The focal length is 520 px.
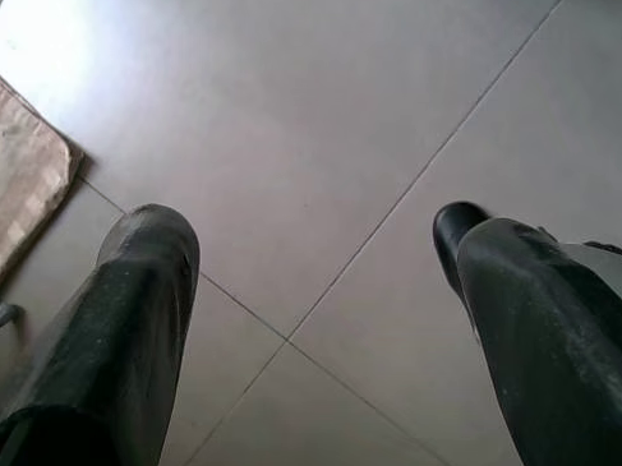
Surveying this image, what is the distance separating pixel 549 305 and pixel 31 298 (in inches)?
32.58

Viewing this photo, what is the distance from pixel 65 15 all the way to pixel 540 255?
74.9 centimetres

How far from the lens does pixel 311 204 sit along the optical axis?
0.673 metres

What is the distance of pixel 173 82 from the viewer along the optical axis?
26.16 inches

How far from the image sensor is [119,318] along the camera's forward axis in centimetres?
6.3

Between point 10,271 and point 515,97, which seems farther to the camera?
point 10,271

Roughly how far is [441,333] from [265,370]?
0.244 meters

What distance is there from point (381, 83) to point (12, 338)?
0.655m

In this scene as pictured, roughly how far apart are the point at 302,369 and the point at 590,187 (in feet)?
1.418

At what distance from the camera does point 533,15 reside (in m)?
0.590

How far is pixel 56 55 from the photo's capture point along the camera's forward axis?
2.231ft

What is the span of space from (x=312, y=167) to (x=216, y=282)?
206mm

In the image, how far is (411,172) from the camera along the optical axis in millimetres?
648

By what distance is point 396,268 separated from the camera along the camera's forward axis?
675 mm

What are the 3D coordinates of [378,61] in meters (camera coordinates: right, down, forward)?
(0.082, -0.207, 0.625)

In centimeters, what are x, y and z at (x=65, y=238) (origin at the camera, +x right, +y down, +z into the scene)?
(-34.9, 0.7, 73.2)

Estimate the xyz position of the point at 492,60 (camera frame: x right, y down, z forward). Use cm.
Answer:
(21.2, -20.2, 60.7)

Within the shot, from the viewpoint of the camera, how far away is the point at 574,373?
2.53 inches

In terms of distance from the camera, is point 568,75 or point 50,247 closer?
point 568,75

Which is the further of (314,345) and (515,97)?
(314,345)

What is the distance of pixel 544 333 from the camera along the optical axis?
0.231ft
